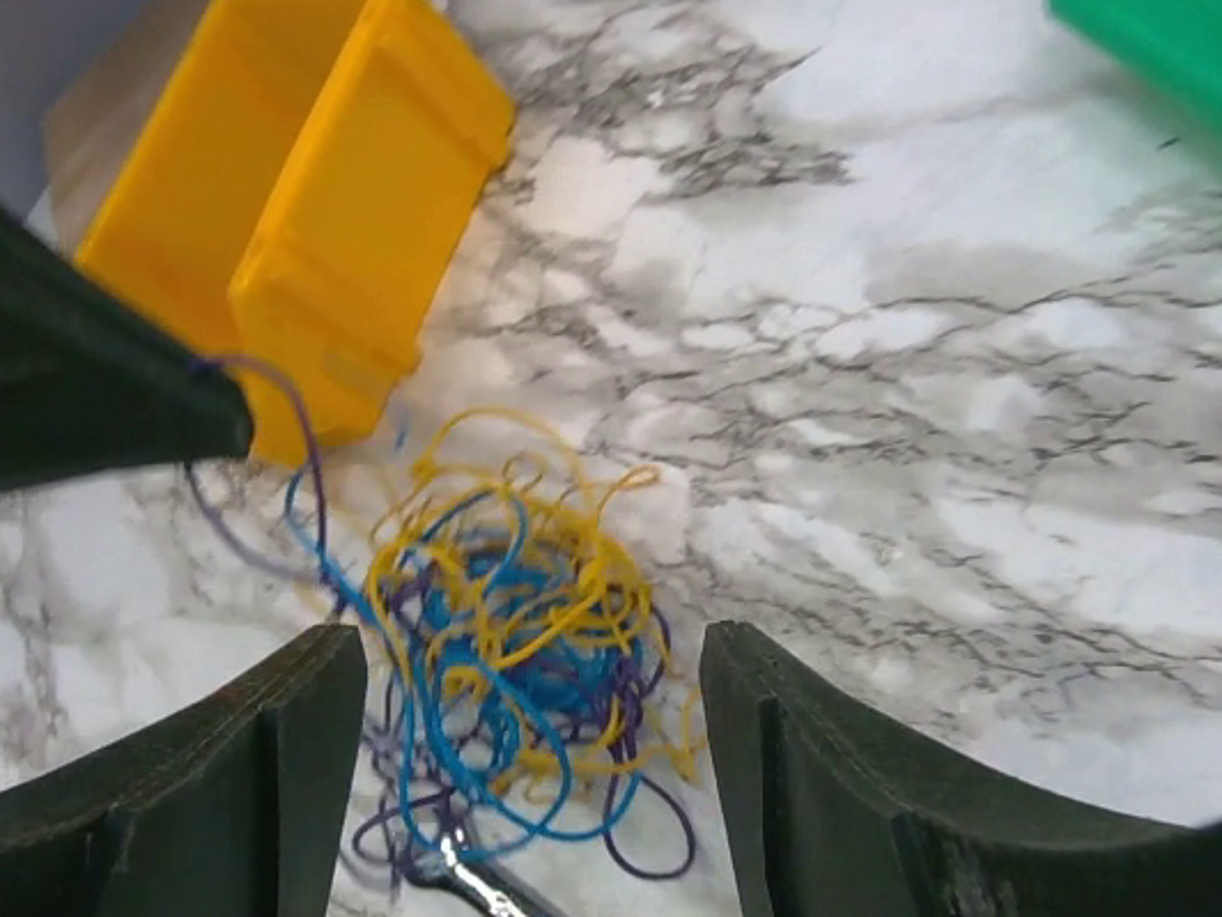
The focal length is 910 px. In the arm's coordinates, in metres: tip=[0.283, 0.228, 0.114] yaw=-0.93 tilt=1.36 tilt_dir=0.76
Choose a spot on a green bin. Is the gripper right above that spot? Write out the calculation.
Green bin: at (1181, 37)
Going straight down, the gripper lands at: (739, 753)
Gap right in the image ≈ 0.131 m
Gap up in the image ≈ 0.132 m
Image right, in the arm's axes = (cos(yaw), sin(yaw)) = (cos(-0.93), sin(-0.93)) = (0.598, -0.802)
Image up, in the arm's axes = (-sin(yaw), cos(yaw)) = (0.802, 0.598)
Move = gap right × image right + gap up × image up = 0.131 × (0.598, -0.802) + 0.132 × (0.802, 0.598) = (0.184, -0.026) m
Target = tip + move = (0.283, 0.228) + (0.184, -0.026) = (0.467, 0.202) m
Length of the move = √(0.184² + (-0.026)²) = 0.186 m
Lined up (within 0.02 m)? 0.186 ≥ 0.02, so no
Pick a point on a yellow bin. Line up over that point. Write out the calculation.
Yellow bin: at (320, 173)
Going straight down, the gripper lands at: (739, 753)
Gap right in the image ≈ -0.093 m
Gap up in the image ≈ 0.179 m
Image right, in the arm's axes = (cos(yaw), sin(yaw)) = (cos(-0.93), sin(-0.93)) = (0.598, -0.802)
Image up, in the arm's axes = (-sin(yaw), cos(yaw)) = (0.802, 0.598)
Move = gap right × image right + gap up × image up = -0.093 × (0.598, -0.802) + 0.179 × (0.802, 0.598) = (0.088, 0.182) m
Target = tip + move = (0.283, 0.228) + (0.088, 0.182) = (0.371, 0.410) m
Length of the move = √(0.088² + 0.182²) = 0.202 m
Lined up before moving (within 0.02 m)? 0.202 ≥ 0.02, so no
